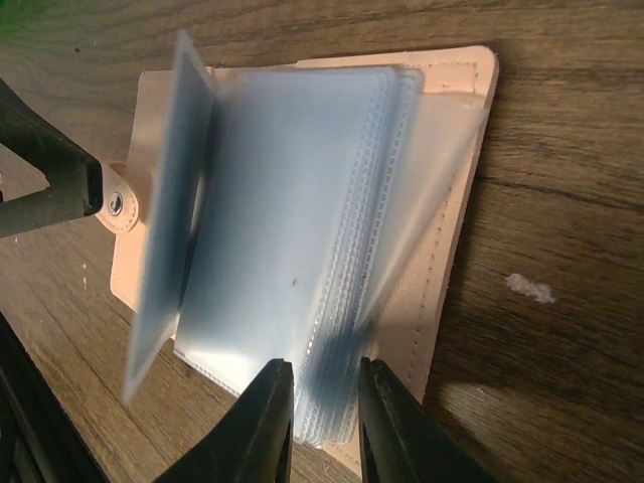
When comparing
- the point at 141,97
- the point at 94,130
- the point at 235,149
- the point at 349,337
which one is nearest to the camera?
the point at 349,337

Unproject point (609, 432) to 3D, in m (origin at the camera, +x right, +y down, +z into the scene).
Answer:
(0.052, 0.035, 0.070)

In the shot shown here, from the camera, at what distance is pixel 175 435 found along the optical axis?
159 mm

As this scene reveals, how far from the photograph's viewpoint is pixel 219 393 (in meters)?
0.142

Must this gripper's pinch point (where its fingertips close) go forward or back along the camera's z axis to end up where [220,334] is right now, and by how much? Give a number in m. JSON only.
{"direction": "forward", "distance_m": 0.023}

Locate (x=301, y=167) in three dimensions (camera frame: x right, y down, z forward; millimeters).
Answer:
(-5, -19, 102)

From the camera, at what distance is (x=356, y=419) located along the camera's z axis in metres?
0.097

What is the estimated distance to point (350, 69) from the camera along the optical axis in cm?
9.7

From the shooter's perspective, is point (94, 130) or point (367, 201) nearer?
point (367, 201)

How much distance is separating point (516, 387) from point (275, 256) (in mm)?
64

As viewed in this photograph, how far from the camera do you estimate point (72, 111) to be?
243 mm

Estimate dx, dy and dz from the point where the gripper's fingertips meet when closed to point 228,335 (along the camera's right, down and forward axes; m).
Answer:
(-0.029, -0.006, 0.021)

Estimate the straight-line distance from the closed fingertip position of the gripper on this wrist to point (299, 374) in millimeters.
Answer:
9

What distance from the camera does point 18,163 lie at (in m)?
0.313

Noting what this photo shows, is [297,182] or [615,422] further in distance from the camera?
[297,182]

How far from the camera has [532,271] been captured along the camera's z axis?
7.9cm

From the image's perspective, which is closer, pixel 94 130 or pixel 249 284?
pixel 249 284

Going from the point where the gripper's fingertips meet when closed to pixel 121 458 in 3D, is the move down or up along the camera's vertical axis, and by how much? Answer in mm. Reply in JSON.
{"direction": "down", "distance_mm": 70}

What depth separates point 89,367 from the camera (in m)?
0.214

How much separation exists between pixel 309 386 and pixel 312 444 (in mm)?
15

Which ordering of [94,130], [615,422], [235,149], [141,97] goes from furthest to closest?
[94,130] → [141,97] → [235,149] → [615,422]

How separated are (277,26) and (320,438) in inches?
4.94

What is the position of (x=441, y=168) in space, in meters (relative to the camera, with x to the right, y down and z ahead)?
(0.026, -0.016, 0.083)

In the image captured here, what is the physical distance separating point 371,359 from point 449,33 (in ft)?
0.261

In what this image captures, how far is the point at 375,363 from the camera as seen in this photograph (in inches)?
3.49

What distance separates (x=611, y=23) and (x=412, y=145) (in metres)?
0.041

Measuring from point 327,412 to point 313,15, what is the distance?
114 mm
